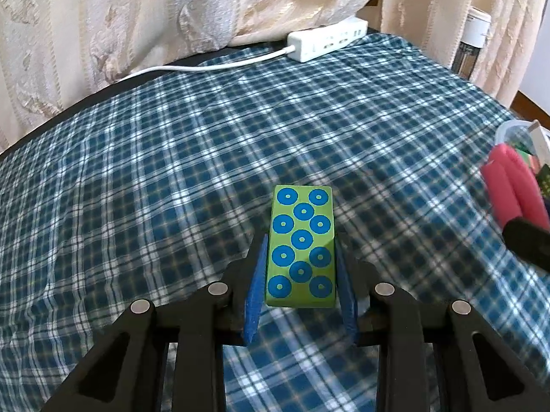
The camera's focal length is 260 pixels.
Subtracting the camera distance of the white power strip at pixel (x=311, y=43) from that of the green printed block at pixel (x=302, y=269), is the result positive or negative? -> negative
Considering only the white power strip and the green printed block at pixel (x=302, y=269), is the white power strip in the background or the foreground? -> the background
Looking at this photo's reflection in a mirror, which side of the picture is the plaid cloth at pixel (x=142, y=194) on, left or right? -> right
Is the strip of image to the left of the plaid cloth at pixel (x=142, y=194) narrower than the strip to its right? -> yes
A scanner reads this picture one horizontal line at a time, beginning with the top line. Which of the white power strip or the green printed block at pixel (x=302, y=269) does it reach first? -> the white power strip
